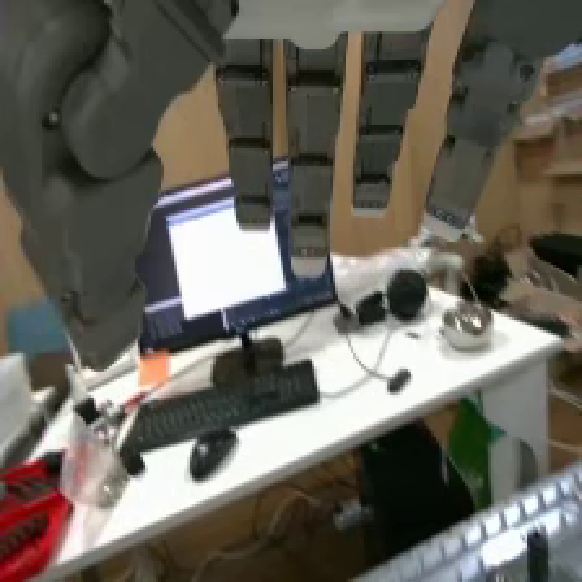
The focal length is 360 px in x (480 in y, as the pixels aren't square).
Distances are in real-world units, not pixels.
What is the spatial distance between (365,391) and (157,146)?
7.246 feet

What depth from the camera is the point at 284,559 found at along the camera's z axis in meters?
1.37

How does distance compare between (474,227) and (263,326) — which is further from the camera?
(474,227)

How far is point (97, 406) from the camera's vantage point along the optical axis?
1012 millimetres

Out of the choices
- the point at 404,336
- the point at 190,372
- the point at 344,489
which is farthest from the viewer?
the point at 344,489

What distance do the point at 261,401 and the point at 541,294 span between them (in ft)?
6.70

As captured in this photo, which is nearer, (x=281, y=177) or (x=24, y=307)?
(x=281, y=177)

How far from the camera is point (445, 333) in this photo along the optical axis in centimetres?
83.8

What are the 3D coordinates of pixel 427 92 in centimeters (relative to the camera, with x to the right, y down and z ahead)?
(109.0, -122.5, 291.2)

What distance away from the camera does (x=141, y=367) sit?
0.93 m

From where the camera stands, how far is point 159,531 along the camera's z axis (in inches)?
23.27

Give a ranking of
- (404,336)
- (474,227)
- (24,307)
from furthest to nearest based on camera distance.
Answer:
1. (474,227)
2. (24,307)
3. (404,336)

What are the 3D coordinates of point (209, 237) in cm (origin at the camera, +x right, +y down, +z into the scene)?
(-22.9, -10.5, 95.3)

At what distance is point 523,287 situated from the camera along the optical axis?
7.652ft

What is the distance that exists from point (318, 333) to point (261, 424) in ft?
1.19

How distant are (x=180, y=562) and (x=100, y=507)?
1.02 metres

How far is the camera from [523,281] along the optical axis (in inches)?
94.78

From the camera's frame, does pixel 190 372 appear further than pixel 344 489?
No

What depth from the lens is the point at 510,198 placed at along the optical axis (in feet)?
10.34

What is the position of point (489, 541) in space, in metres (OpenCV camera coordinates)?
(0.204, 0.199, 0.369)

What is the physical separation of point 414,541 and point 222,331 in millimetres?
634

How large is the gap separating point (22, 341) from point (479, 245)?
11.569ft

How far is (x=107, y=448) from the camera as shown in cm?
67.3
